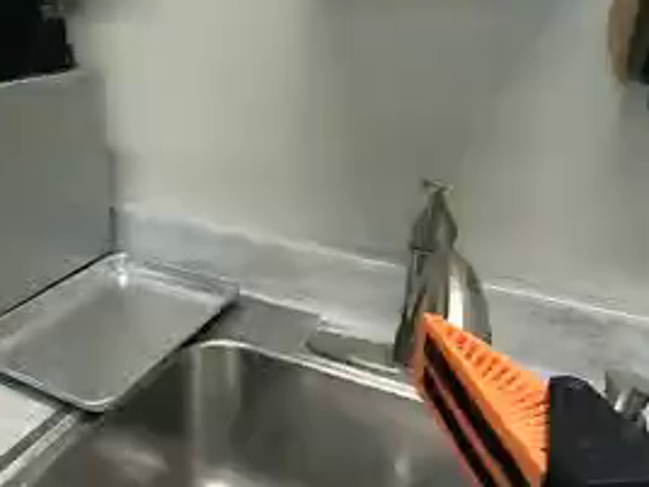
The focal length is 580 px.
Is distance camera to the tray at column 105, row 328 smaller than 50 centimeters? No
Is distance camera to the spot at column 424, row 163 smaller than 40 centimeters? No
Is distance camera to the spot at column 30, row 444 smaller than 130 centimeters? Yes
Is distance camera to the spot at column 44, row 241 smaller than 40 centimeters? No
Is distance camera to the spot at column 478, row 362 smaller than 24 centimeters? Yes
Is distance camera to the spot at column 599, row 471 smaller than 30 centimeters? Yes
